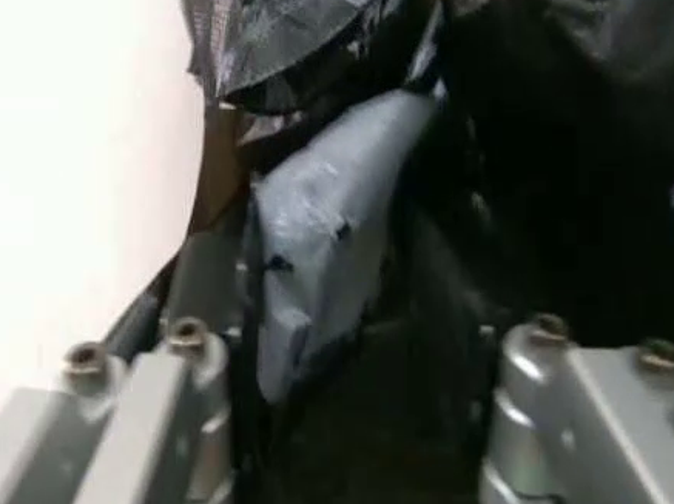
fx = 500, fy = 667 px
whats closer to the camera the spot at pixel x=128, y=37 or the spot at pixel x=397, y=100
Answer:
The spot at pixel x=397, y=100.
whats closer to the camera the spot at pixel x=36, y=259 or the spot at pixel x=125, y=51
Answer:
The spot at pixel x=125, y=51.
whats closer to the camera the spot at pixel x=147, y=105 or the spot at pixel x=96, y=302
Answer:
The spot at pixel x=147, y=105.
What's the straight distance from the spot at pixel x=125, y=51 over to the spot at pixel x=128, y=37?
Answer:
0.5 cm.
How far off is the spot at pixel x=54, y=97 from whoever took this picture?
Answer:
22.5 cm.
